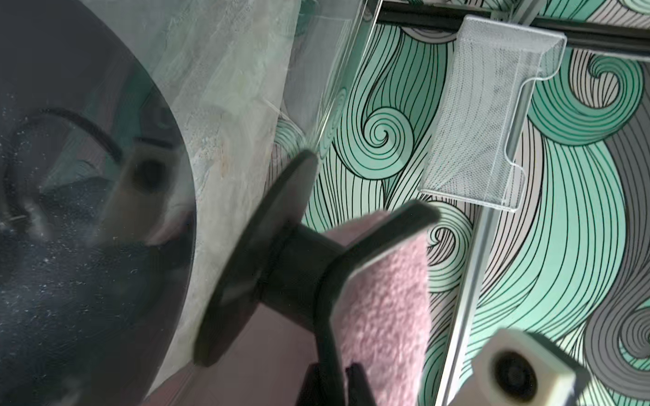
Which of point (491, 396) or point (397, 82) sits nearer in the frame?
point (491, 396)

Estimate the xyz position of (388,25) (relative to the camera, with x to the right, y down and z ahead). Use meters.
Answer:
(0.123, -0.323, 0.594)

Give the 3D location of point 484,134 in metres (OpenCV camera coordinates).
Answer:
(0.267, -0.108, 0.508)

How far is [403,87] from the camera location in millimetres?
591

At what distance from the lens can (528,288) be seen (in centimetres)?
54.8

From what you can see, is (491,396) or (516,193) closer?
(491,396)

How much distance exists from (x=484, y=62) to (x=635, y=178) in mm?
319

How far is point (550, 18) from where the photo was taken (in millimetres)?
503

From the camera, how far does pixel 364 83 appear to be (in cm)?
60.9

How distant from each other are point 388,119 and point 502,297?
14.84 inches

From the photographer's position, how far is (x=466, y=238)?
571mm

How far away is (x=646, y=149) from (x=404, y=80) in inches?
16.58

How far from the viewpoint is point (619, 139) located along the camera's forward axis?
0.510 m

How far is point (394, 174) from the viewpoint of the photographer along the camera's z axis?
0.600m

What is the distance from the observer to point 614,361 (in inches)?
20.34

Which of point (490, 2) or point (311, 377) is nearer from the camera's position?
point (311, 377)

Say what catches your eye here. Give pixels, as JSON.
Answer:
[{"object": "pot lid", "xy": [138, 34]}]

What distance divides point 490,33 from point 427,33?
13.0cm
